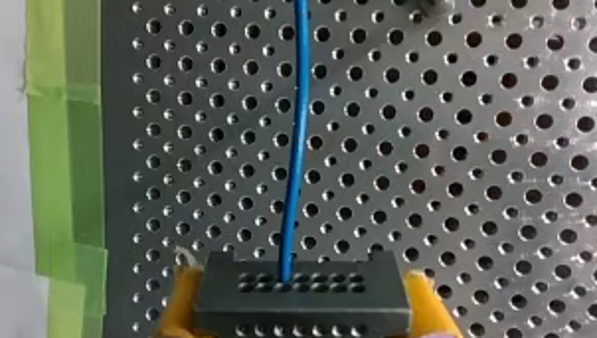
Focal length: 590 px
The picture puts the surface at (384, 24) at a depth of 326 mm.
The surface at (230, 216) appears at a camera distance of 363 mm.
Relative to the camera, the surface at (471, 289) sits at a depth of 336 mm.
